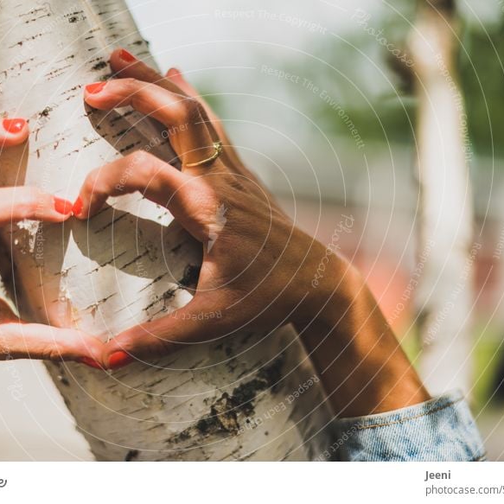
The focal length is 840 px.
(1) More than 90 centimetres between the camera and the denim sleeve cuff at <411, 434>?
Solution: no
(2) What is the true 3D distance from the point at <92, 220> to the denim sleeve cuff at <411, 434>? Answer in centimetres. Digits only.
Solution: 27
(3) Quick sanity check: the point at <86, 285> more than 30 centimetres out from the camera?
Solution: yes
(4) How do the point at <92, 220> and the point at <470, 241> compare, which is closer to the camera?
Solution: point at <92, 220>
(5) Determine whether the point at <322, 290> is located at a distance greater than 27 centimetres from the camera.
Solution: yes
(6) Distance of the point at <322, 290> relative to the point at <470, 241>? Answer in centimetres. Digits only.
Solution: 22
